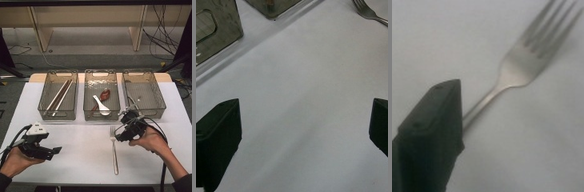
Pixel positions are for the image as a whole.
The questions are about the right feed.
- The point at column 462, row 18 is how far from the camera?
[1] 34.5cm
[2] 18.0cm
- 2
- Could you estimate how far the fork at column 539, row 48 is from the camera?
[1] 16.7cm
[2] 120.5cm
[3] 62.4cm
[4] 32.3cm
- 1
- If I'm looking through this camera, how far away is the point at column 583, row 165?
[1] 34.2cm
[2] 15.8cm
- 2
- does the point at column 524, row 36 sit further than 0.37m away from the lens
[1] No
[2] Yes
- 1
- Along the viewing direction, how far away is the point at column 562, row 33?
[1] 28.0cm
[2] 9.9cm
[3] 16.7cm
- 3
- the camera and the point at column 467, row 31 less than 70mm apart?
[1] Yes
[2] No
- 2
